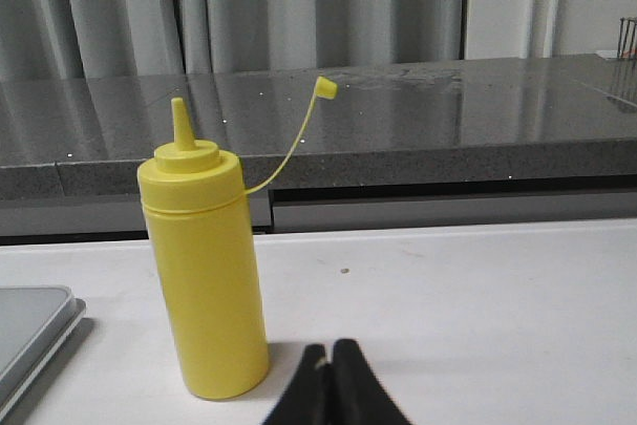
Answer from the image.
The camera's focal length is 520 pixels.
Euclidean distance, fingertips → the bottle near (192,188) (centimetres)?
20.4cm
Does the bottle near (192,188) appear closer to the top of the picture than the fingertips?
yes
